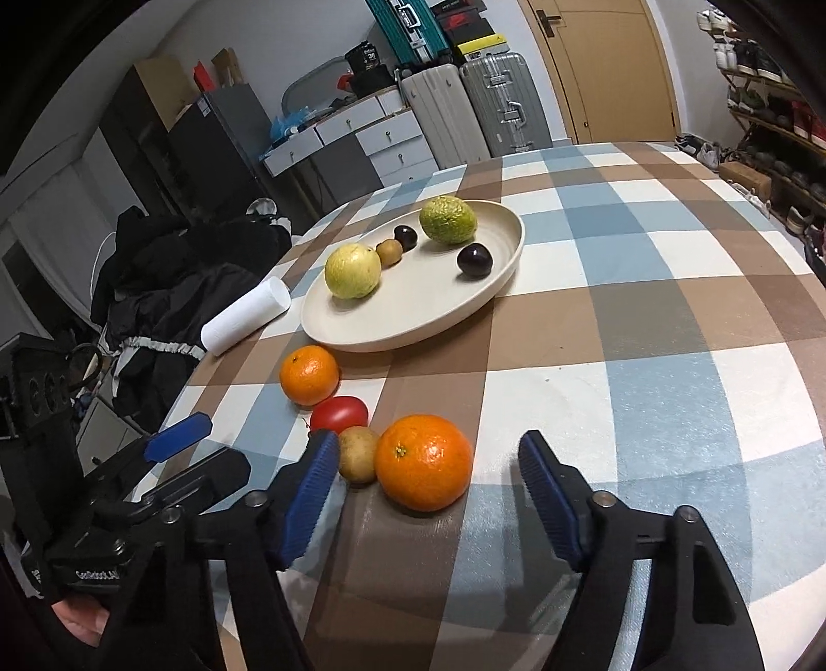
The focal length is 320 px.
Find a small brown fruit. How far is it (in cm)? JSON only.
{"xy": [358, 454], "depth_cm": 14.1}
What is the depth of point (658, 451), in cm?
10.6
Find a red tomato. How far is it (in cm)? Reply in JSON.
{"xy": [339, 413], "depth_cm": 16.4}
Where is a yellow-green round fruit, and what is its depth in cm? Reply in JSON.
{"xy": [354, 271], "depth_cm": 24.5}
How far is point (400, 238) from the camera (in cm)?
29.8
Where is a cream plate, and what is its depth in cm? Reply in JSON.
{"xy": [413, 331], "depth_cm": 18.0}
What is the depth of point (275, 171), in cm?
155.5
